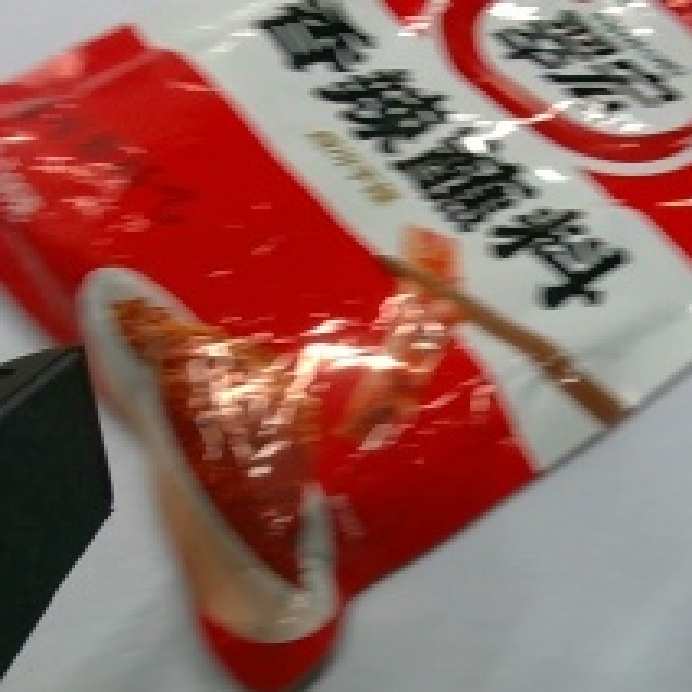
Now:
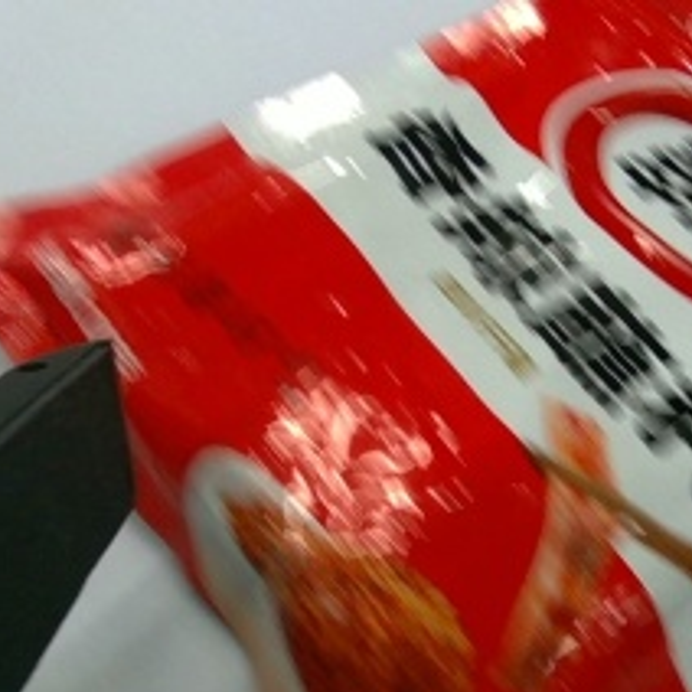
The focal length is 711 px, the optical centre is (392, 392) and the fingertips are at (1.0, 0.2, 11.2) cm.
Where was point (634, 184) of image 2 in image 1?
[507, 50]
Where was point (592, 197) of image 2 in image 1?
[464, 63]
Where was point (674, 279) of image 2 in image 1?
[539, 127]
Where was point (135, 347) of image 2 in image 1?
[37, 196]
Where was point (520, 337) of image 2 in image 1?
[387, 177]
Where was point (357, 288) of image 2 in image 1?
[239, 141]
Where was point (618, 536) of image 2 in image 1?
[466, 327]
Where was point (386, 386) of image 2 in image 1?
[261, 215]
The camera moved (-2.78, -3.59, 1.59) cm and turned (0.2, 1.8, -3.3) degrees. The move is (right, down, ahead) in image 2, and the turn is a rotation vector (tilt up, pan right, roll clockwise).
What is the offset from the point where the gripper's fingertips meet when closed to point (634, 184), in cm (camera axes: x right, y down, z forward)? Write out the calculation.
Match in image 1: (507, 50)
Lens distortion: small
Corrected for the turn = (507, 50) rotated by (-0.2, -1.8, 3.3) degrees = (503, 61)
Parallax in x = 503 − 634 = -131 px
Pixels from centre = 503 − 392 = 111 px
Depth = (focal length × move right − pixels from centre × move ahead) ÷ parallax = (711 × (-2.78) − 111 × 1.59) ÷ (-131) = (-1976.58 − 176.49) ÷ (-131) = -2153.07 ÷ (-131) = 16.4 cm
Right of the camera = (x − centre x) × depth ÷ focal length = (634 − 392) × 16.4 ÷ 711 = 5.6 cm
Down from the camera = (y − centre y) × depth ÷ focal length = (184 − 392) × 16.4 ÷ 711 = -4.8 cm
Offset = (right, down, depth) − fingertips = (5.6, -4.8, 16.4) − (1.0, 0.2, 11.2) = (4.6, -5.0, 5.2) cm
If I closed now, would that point be between the fingertips? no
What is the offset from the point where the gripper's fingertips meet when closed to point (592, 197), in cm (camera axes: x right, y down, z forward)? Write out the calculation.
Match in image 1: (464, 63)
Lens distortion: small
Corrected for the turn = (464, 63) rotated by (-0.2, -1.8, 3.3) degrees = (460, 71)
Parallax in x = 460 − 592 = -132 px
Pixels from centre = 460 − 392 = 68 px
Depth = (focal length × move right − pixels from centre × move ahead) ÷ parallax = (711 × (-2.78) − 68 × 1.59) ÷ (-132) = (-1976.58 − 108.12) ÷ (-132) = -2084.7 ÷ (-132) = 15.8 cm
Right of the camera = (x − centre x) × depth ÷ focal length = (592 − 392) × 15.8 ÷ 711 = 4.4 cm
Down from the camera = (y − centre y) × depth ÷ focal length = (197 − 392) × 15.8 ÷ 711 = -4.3 cm
Offset = (right, down, depth) − fingertips = (4.4, -4.3, 15.8) − (1.0, 0.2, 11.2) = (3.4, -4.5, 4.6) cm
If I closed now, would that point be between the fingertips? no
